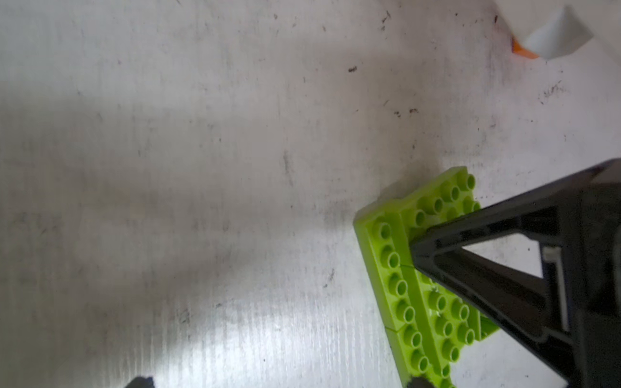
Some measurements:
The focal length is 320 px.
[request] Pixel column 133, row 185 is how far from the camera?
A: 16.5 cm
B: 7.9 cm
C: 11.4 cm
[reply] C: 11.4 cm
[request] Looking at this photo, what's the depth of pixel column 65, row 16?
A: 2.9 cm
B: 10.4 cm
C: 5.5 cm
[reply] B: 10.4 cm
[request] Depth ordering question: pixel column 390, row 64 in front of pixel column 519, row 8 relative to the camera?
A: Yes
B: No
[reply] B: No
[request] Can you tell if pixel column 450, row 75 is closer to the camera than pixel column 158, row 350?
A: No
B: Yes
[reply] A: No
